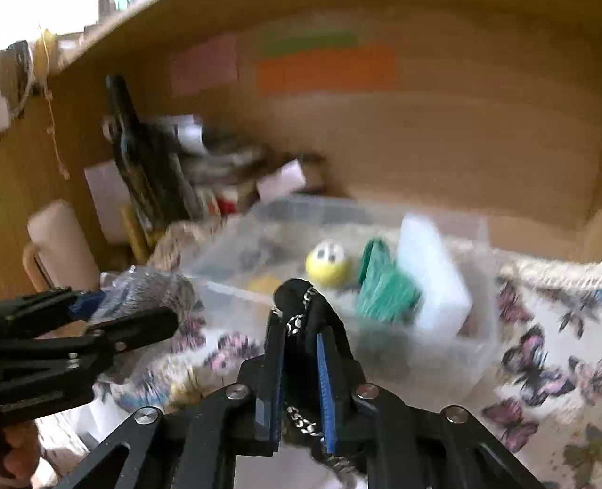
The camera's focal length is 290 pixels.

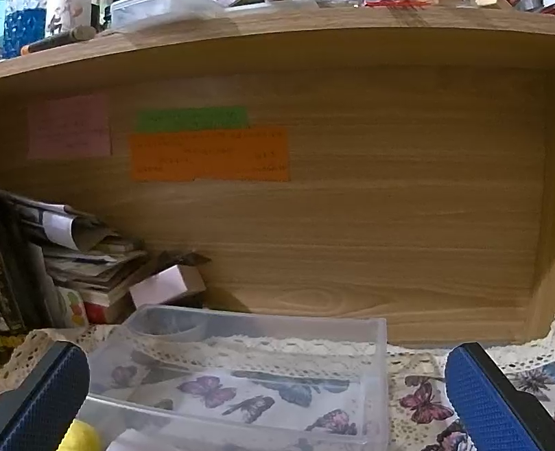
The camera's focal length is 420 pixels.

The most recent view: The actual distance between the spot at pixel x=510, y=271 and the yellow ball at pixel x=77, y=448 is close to 507mm.
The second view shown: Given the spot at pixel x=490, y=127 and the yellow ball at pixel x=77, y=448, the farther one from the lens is the spot at pixel x=490, y=127.
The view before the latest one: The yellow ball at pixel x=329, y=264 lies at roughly 291mm from the camera.
